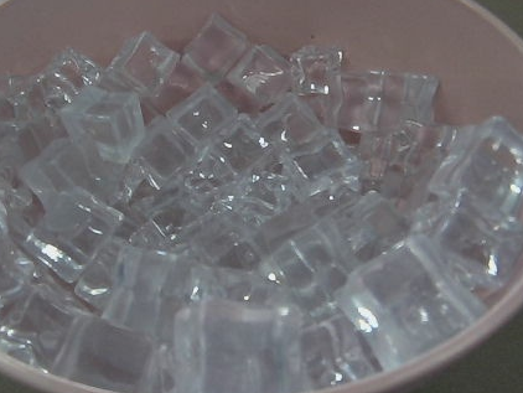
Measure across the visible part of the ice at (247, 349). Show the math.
True size ≈ 2.8 cm
Opposite edges: (175, 349), (299, 349)
Size in the image = 299 - 175 = 124 px
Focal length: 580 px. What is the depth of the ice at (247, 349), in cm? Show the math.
Depth = focal length * true size / size in the image = 580 * 2.8 / 124 = 13.1 cm
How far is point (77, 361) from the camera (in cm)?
13.5
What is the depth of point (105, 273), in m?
0.173
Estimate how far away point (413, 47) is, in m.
0.227
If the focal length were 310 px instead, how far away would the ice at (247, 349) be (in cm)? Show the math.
Depth = focal length * true size / size in the image = 310 * 2.8 / 124 = 7.0 cm
